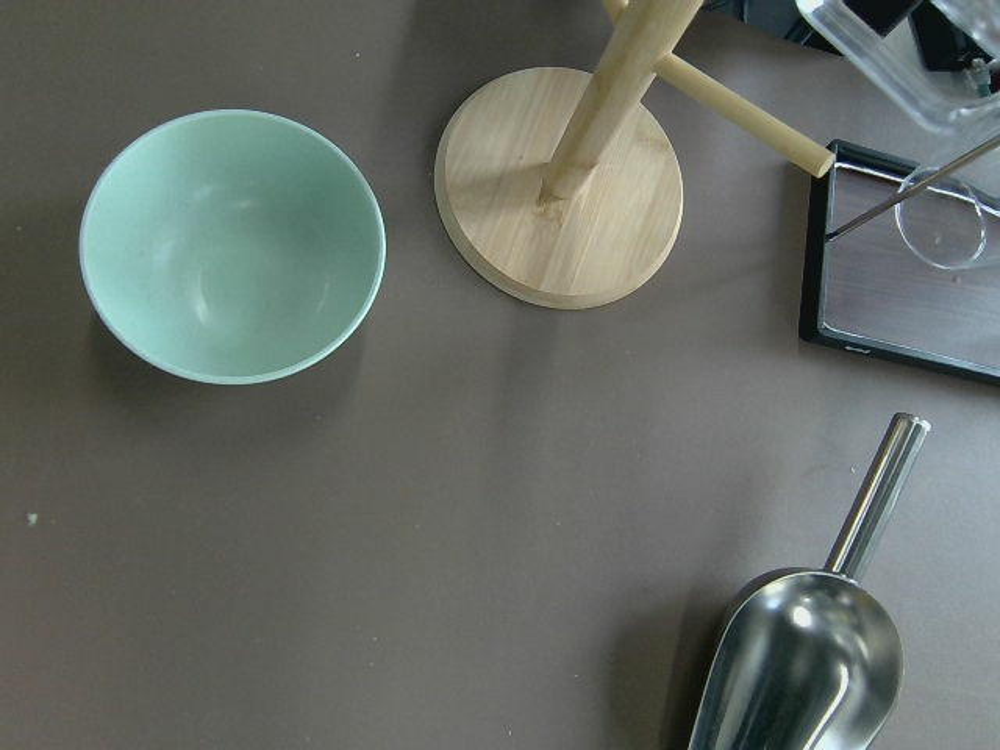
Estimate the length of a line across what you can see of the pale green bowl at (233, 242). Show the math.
True size ≈ 13.4 cm
Edges: (78, 247), (385, 247)
Size in the image = 385 − 78 = 307 px
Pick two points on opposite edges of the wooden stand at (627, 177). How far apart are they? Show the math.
True size ≈ 12.9 cm
Edges: (553, 69), (673, 244)
Size in the image = √((673 − 553)² + (244 − 69)²) = 212 px
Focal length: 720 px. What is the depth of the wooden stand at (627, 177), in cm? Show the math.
Depth = focal length × true size / size in the image = 720 × 12.9 / 212 = 43.8 cm
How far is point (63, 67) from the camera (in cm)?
39.3
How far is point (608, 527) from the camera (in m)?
0.40
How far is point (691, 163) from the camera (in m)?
0.46
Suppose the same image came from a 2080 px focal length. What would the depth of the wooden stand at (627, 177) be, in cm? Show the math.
Depth = focal length × true size / size in the image = 2080 × 12.9 / 212 = 126.6 cm
